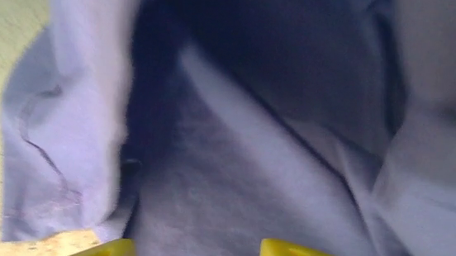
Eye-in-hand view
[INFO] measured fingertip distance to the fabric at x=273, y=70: 166 millimeters
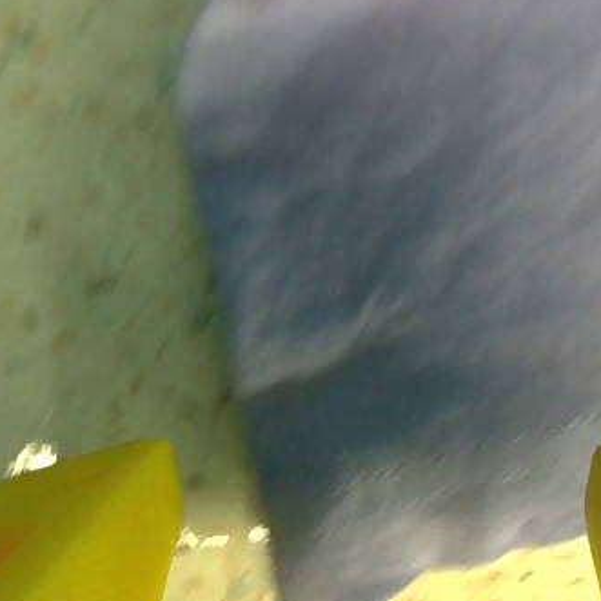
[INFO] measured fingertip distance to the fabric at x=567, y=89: 65 millimeters
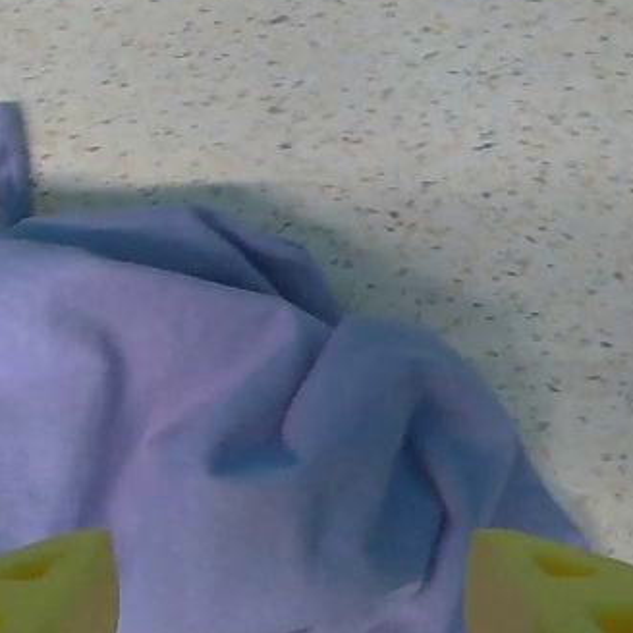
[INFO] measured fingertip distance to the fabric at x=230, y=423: 96 millimeters
